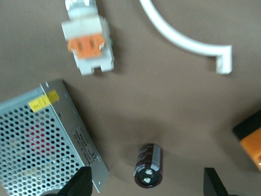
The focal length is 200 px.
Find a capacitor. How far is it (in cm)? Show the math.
Pixel: (148, 164)
Edges: (135, 165), (161, 166)
Size in pixels = sqrt((161 - 135)**2 + (166 - 165)**2) = 26 px
True size ~ 2.6 cm
Distance = focal length * true size / size in pixels = 200 * 2.6 / 26 = 20.0 cm
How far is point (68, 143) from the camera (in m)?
0.199
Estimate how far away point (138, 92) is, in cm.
22.4
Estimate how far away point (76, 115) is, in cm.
22.3
